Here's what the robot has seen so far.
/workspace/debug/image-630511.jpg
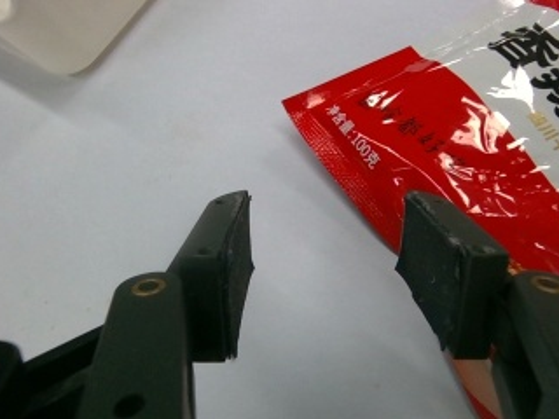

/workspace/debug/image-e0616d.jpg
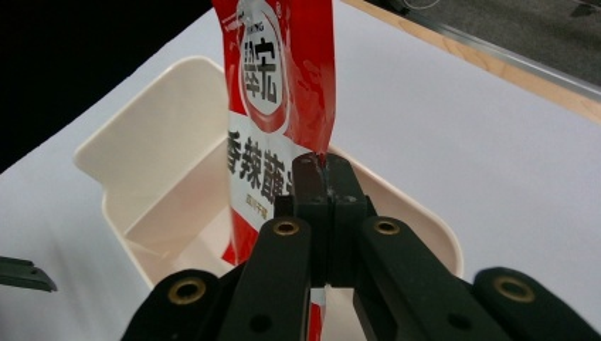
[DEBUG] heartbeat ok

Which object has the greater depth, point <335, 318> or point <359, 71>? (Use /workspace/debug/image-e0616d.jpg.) point <359, 71>
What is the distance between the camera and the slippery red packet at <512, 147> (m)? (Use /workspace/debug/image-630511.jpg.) 0.136 m
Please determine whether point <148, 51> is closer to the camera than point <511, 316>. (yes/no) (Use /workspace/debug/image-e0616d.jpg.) no
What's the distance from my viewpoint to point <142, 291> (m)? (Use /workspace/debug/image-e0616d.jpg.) 0.263 m
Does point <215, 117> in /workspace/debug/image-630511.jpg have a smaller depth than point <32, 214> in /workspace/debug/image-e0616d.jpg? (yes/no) yes
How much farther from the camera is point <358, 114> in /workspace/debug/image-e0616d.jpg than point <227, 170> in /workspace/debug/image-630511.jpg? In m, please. 0.107 m
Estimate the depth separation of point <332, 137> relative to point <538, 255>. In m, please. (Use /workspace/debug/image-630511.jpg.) 0.035 m
